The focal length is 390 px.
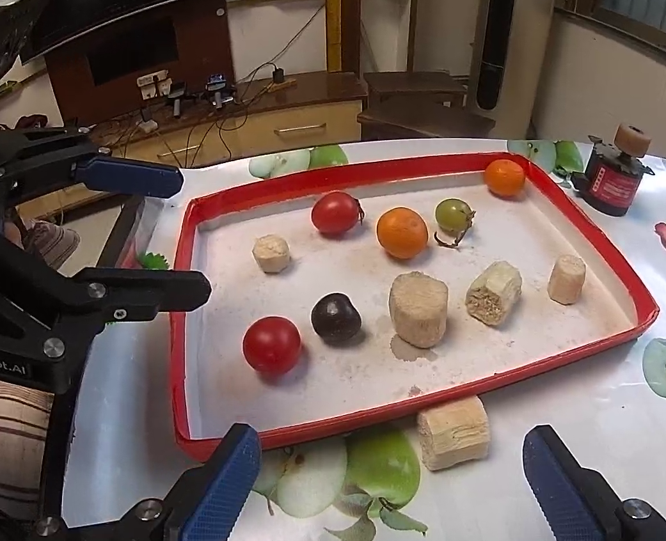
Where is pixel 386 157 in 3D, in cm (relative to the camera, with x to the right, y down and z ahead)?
(4.7, -10.6, 35.5)

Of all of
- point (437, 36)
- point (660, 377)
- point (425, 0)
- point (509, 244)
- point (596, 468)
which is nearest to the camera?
point (596, 468)

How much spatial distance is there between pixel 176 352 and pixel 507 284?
19.6cm

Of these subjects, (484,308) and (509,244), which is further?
(509,244)

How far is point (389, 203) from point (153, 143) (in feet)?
5.50

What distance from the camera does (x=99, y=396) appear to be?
215 mm

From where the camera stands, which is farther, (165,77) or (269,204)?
(165,77)

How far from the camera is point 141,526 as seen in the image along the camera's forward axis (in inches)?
2.56

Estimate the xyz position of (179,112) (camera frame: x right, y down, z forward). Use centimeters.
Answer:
(-75.8, -77.4, 170.4)

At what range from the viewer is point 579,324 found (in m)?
0.22

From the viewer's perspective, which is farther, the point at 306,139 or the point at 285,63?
the point at 285,63

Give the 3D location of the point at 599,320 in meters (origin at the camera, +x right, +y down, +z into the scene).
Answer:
(0.182, 0.030, 0.225)

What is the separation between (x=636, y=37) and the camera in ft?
3.50

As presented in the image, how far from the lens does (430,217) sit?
0.31 meters

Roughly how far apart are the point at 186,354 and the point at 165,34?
207.4 cm

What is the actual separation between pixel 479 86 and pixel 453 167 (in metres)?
1.74

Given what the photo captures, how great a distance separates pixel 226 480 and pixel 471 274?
219 millimetres

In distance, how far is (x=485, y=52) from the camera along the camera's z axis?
5.249 ft

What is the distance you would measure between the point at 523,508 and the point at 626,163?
1.047ft

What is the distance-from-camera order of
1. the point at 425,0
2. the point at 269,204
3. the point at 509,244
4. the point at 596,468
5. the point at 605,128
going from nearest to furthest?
1. the point at 596,468
2. the point at 509,244
3. the point at 269,204
4. the point at 605,128
5. the point at 425,0

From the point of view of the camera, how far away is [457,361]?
21.4 cm

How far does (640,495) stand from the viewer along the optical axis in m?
0.14

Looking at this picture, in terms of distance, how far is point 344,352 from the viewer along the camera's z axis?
0.737 feet
